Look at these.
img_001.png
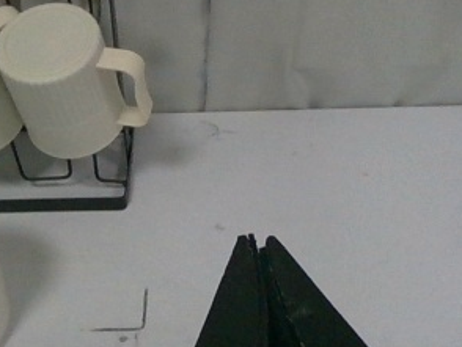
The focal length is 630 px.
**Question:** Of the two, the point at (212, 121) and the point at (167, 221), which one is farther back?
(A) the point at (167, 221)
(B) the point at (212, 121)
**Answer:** B

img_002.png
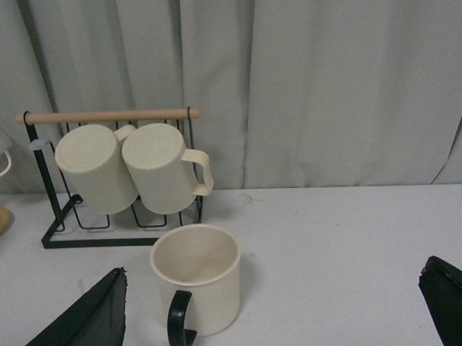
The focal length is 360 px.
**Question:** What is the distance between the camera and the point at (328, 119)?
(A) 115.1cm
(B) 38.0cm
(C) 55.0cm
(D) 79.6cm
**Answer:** C

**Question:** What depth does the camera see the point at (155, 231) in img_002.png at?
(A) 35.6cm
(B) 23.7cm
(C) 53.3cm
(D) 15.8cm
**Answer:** C

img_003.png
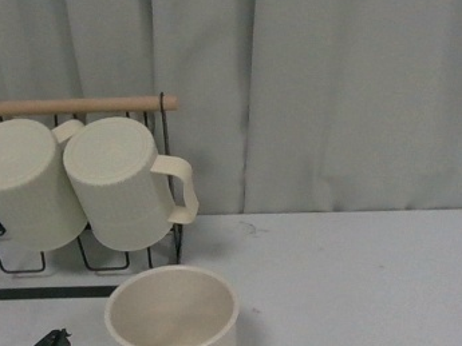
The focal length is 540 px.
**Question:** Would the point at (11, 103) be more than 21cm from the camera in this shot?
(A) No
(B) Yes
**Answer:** B

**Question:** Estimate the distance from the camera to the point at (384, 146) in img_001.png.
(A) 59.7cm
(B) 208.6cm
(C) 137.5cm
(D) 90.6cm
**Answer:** A

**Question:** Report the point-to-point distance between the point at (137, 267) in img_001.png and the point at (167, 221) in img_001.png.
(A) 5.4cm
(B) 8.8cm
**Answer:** A

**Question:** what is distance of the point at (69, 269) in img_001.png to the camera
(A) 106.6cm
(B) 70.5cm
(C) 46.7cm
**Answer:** C

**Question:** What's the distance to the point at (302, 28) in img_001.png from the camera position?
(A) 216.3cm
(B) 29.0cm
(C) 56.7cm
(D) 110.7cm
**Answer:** C

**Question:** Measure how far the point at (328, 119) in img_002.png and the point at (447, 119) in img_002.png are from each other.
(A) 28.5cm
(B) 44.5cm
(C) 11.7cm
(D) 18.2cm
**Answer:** D

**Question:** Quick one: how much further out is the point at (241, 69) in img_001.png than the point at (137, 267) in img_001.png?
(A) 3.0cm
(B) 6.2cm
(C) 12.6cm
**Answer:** C

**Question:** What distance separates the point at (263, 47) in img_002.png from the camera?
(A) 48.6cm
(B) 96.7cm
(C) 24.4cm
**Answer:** A

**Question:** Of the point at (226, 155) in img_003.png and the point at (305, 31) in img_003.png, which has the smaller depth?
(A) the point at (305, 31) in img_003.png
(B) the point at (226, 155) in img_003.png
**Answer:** A

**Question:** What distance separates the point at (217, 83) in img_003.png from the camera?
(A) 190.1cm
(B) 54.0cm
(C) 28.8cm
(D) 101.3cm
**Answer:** B

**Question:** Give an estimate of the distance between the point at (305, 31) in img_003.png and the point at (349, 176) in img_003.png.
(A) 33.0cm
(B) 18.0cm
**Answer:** B

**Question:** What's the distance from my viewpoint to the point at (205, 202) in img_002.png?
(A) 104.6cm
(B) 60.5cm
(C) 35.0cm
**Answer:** B

